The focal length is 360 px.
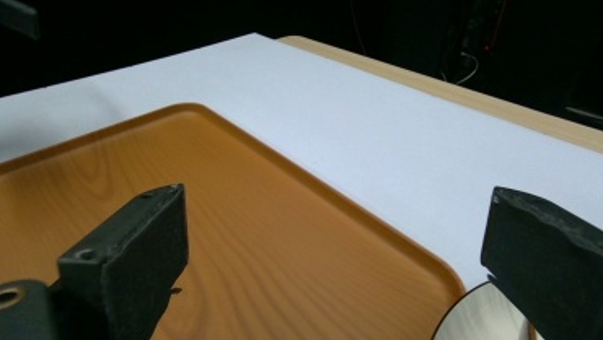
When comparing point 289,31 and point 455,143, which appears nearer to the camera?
point 455,143

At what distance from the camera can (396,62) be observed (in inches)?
60.20

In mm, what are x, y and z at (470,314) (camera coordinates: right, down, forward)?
(90, 77, 187)

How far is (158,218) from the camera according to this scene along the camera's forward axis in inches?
2.87

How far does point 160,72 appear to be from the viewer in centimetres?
55.9

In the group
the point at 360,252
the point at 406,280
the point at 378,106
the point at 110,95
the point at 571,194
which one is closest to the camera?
the point at 406,280

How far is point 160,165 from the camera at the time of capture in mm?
348

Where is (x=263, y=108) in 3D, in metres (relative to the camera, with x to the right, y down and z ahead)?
(-0.048, -0.078, 0.447)

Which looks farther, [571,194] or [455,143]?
[455,143]

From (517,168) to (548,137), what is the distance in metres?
0.08

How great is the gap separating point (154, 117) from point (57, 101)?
6.76 inches

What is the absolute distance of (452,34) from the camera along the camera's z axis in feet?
4.75

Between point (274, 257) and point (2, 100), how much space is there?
1.615 feet

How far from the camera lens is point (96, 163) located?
354 mm

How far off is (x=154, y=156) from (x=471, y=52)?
1682 millimetres

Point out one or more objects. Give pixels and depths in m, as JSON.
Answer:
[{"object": "saucer", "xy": [475, 337], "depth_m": 0.183}, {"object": "tray", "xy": [224, 248], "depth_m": 0.259}]

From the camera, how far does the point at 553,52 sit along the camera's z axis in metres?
1.29

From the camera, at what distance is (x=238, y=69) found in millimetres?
555
